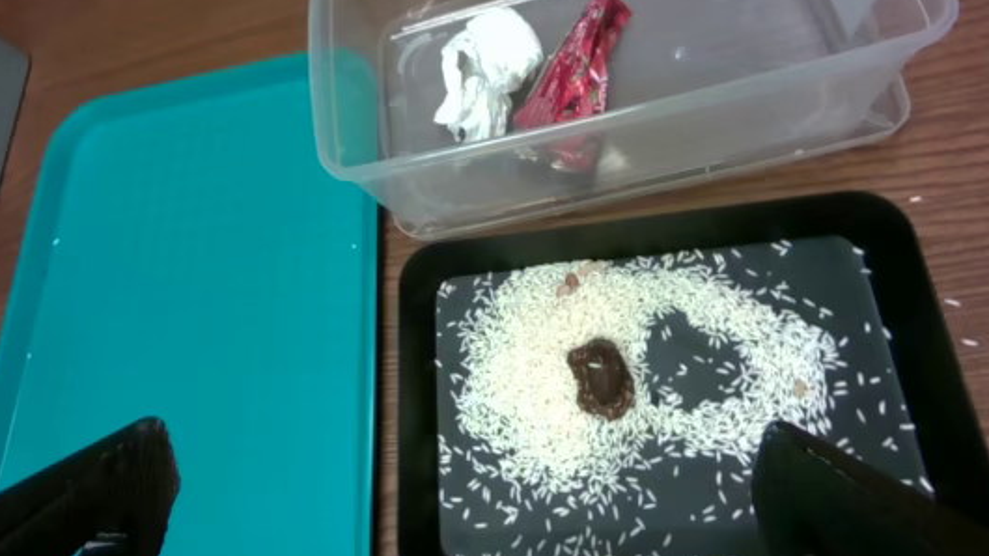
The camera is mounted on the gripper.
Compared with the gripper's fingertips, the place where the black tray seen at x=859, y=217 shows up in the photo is higher.
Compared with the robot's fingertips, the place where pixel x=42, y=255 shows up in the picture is higher.
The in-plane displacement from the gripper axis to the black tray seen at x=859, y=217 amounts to 21.0 cm right and 5.5 cm down.
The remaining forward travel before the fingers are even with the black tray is 22.4 cm.
